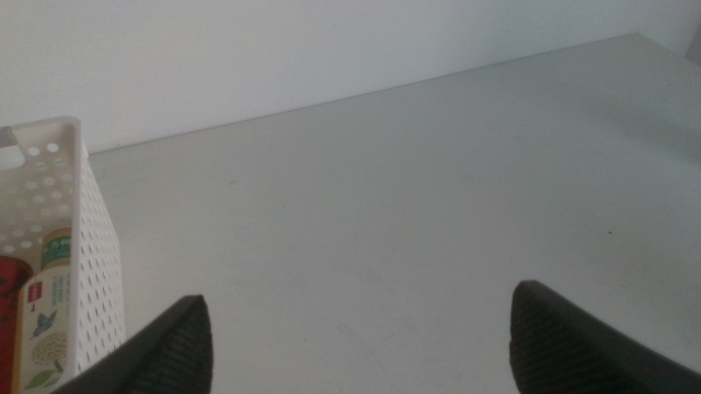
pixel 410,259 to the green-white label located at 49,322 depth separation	13.3 cm
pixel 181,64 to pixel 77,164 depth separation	21.9 cm
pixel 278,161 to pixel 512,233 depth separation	10.0 cm
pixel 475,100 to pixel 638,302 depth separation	26.2 cm
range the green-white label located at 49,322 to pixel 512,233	42.5 cm
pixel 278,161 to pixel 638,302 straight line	41.6 cm
